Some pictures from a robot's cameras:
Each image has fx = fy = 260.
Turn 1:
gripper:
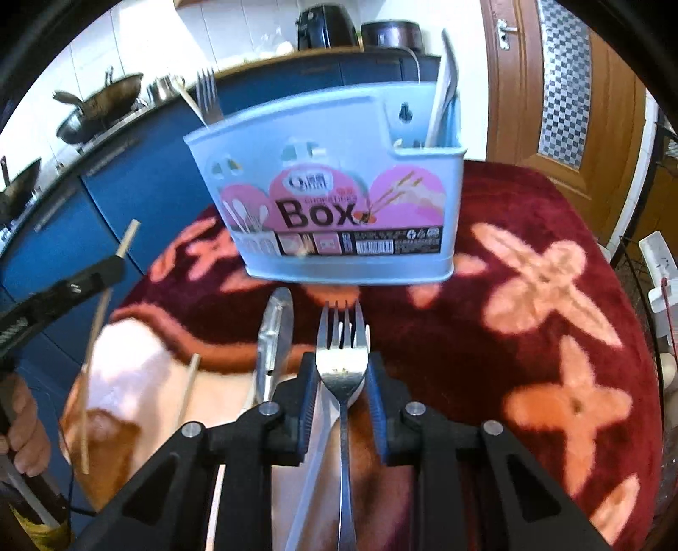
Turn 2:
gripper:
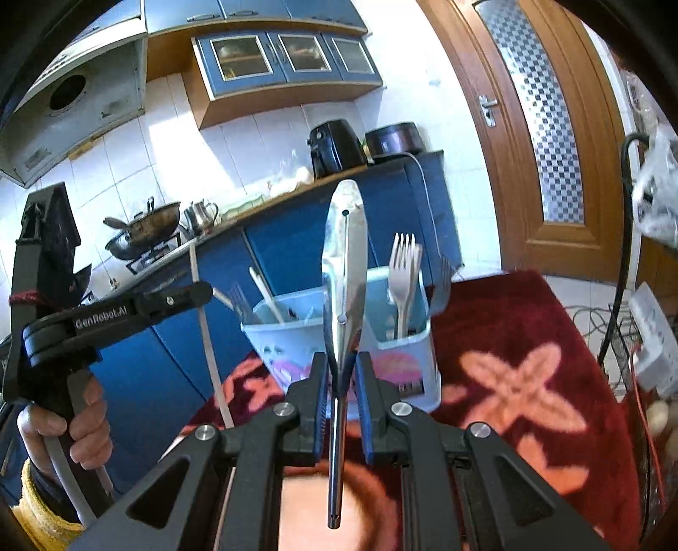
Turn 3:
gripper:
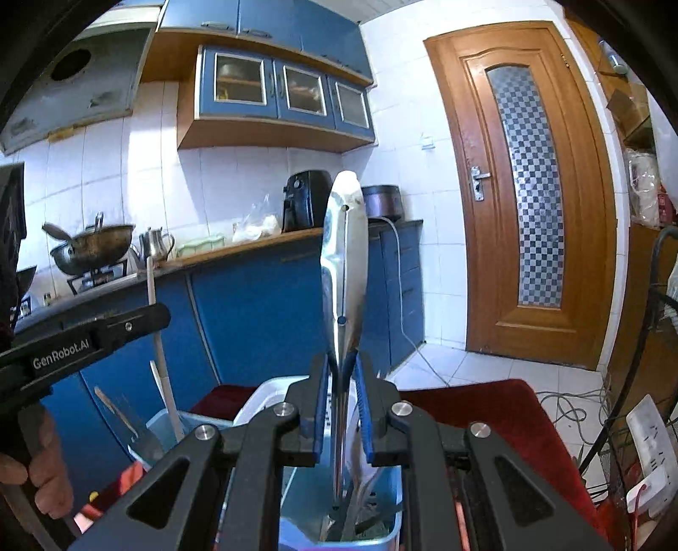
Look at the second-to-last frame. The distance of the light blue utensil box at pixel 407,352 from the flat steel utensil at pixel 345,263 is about 0.120 meters.
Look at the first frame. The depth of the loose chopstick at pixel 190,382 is 0.159 meters.
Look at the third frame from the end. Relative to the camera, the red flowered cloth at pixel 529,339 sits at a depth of 0.142 meters.
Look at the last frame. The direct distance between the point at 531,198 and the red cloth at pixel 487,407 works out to 1.152 meters.
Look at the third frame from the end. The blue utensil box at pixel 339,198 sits 0.153 meters from the camera.
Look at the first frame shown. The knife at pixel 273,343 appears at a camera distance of 0.167 meters.
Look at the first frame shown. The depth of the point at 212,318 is 0.202 meters.
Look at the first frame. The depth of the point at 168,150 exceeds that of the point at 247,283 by 0.233 meters.
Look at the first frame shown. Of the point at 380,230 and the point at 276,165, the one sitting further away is the point at 380,230.
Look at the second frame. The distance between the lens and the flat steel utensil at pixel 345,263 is 0.139 meters.
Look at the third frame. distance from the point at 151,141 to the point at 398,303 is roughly 1.474 meters
